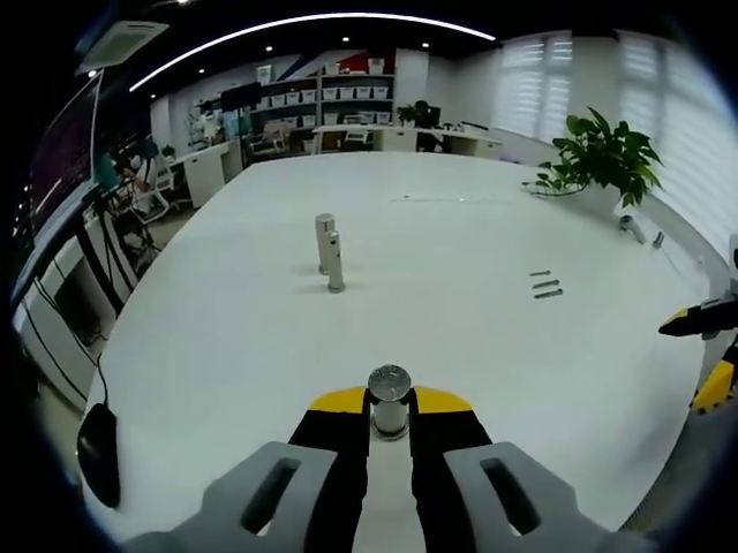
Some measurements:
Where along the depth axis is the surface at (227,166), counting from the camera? Around 2.755m
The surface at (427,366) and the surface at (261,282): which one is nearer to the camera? The surface at (427,366)
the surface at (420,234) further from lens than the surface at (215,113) Nope
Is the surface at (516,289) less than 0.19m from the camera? Nope
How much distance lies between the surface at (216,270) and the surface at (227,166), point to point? Around 3.667m
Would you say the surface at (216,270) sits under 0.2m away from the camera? Nope
